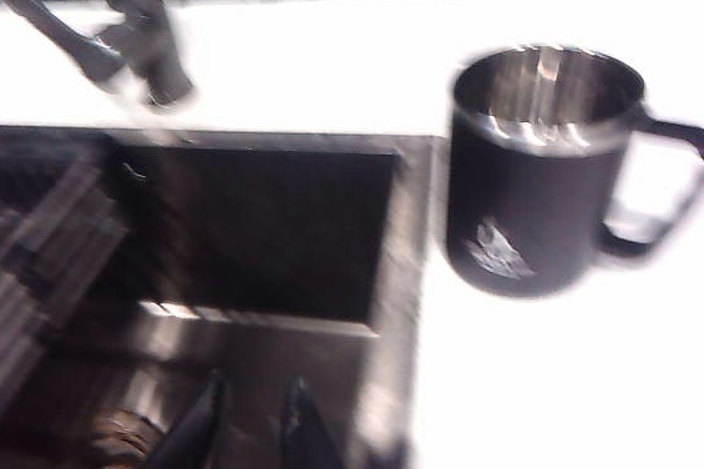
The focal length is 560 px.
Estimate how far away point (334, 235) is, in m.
0.46
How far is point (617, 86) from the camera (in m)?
0.26
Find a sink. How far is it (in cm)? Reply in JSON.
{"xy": [267, 226], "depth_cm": 46.8}
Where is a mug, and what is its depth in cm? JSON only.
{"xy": [540, 169], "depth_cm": 23.3}
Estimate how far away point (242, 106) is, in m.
0.48
